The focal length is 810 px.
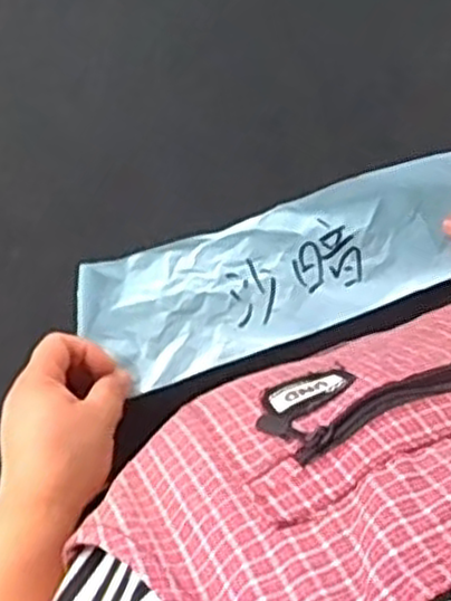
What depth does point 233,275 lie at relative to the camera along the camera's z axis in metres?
0.596

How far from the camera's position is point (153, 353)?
581mm

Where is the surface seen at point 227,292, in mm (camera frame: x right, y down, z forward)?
(1, -7, 593)

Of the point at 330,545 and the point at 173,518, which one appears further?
the point at 173,518

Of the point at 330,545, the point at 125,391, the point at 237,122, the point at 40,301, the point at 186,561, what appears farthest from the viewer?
the point at 237,122

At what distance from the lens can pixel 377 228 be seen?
0.597m

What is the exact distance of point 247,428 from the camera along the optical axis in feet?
1.052

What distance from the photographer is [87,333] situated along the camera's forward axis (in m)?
0.578

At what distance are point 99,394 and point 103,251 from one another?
0.149 metres

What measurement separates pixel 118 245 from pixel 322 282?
166mm

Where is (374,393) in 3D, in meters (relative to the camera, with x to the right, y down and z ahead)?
(0.055, 0.034, 0.301)

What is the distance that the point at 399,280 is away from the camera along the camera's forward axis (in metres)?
0.588

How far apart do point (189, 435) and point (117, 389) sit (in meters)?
0.219

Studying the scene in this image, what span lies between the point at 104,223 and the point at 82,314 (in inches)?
3.92

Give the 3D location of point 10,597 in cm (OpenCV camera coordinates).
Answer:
(-11.2, 15.4, 44.2)

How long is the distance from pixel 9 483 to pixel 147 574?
23.7 centimetres

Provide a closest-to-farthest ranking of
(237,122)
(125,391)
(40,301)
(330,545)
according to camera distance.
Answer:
(330,545), (125,391), (40,301), (237,122)

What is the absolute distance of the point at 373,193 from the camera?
59.7cm

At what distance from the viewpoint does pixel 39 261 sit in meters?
0.637

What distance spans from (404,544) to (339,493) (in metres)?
0.037

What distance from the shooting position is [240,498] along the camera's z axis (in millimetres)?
285

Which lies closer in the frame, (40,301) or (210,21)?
(40,301)

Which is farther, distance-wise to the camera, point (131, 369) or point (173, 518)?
point (131, 369)
